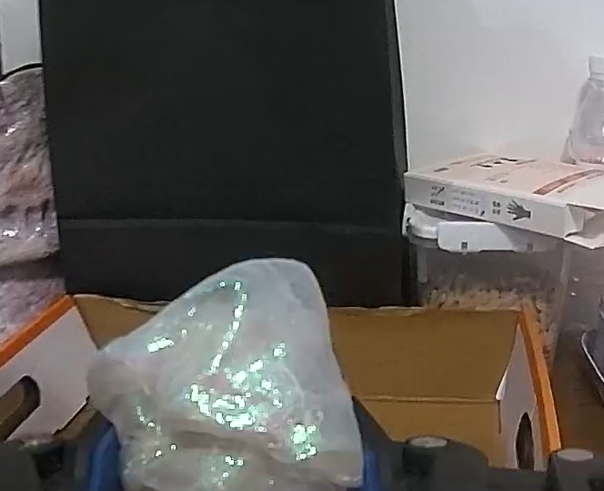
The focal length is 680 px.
The camera's distance to pixel (403, 38) comes out to 49.6 cm.
The distance between the lens and pixel (267, 384) is 11.0 cm.
From where the picture was taken, pixel (71, 255) is about 48.5 cm away.
The distance from the camera to pixel (31, 145) is 47.6 cm.
From the viewpoint of this photo, pixel (316, 437) is 10.5 cm away.
Pixel (200, 455) lies at roughly 10.7 cm from the camera.
